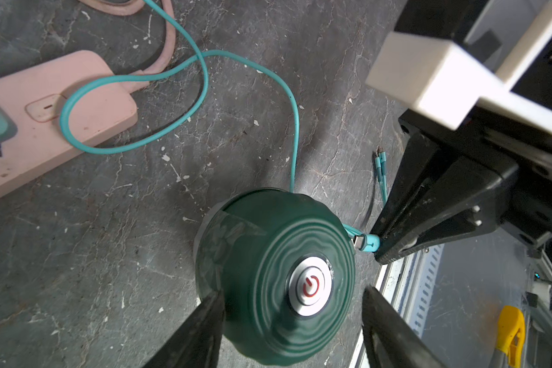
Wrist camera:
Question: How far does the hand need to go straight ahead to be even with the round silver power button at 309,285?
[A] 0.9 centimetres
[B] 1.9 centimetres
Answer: [A] 0.9 centimetres

